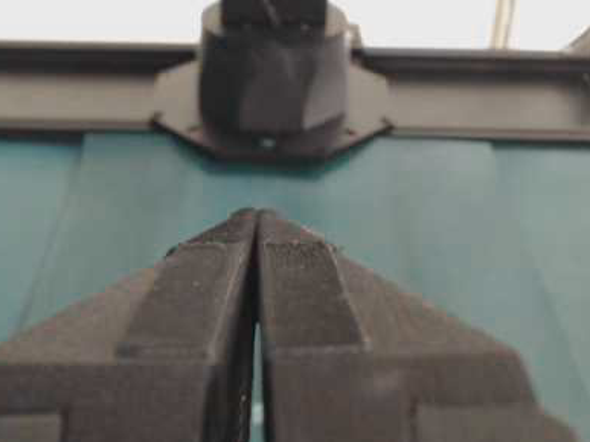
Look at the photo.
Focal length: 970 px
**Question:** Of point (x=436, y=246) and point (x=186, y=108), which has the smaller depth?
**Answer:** point (x=436, y=246)

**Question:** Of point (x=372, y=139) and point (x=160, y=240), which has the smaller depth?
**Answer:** point (x=160, y=240)

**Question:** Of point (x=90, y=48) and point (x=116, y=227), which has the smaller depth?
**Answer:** point (x=116, y=227)

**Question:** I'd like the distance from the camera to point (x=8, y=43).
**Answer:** approx. 78.7cm

